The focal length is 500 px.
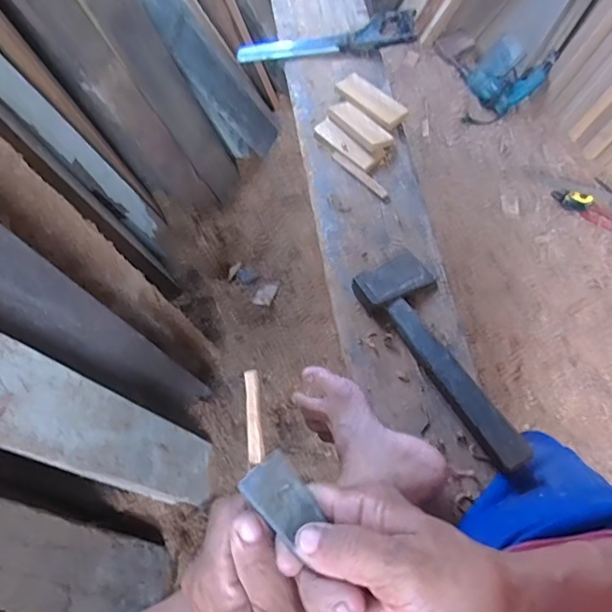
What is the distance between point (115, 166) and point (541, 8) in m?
1.34

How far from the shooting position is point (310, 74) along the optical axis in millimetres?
929

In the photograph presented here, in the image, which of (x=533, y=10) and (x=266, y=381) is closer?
(x=266, y=381)

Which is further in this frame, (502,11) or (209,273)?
(502,11)

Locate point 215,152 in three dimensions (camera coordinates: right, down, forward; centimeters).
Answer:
(-25.5, -43.5, 141.0)

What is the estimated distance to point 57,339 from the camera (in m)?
0.77

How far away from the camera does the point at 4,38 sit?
880 millimetres

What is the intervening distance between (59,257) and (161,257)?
40.8cm

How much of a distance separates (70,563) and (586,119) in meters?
1.68

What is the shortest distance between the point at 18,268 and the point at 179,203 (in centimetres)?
63.4

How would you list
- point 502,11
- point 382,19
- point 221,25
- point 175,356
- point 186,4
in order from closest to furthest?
point 382,19 < point 175,356 < point 186,4 < point 221,25 < point 502,11

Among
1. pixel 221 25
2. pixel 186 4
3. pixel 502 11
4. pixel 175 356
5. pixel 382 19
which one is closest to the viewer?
pixel 382 19

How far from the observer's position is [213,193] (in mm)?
1417

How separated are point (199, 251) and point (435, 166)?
78.5 centimetres

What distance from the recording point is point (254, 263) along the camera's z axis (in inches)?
54.31

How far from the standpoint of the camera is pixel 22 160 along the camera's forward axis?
29.76 inches

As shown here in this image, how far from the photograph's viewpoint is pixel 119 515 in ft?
2.94

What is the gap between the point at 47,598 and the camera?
70.6cm

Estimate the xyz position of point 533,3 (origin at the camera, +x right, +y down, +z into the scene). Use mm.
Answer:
(695, -927, 1527)

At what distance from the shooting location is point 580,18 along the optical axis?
1430mm

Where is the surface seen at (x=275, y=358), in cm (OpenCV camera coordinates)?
(-7.4, 12.7, 120.0)

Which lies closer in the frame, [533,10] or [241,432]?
[241,432]
